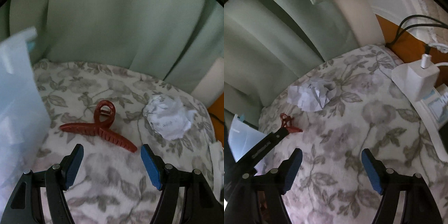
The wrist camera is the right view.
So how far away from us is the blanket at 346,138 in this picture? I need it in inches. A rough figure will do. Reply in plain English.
Along the camera's viewing axis, the blanket at 346,138 is 7in out.
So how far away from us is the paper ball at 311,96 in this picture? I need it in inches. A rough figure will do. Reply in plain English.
Along the camera's viewing axis, the paper ball at 311,96 is 8in out.
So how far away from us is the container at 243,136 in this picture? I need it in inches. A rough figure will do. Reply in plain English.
Along the camera's viewing axis, the container at 243,136 is 8in out.
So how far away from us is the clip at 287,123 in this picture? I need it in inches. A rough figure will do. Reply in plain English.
Along the camera's viewing axis, the clip at 287,123 is 11in out.
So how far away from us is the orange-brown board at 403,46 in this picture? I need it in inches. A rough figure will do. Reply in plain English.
Along the camera's viewing axis, the orange-brown board at 403,46 is 6in out.
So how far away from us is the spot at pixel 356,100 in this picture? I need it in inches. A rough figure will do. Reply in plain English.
Along the camera's viewing axis, the spot at pixel 356,100 is 8in out.
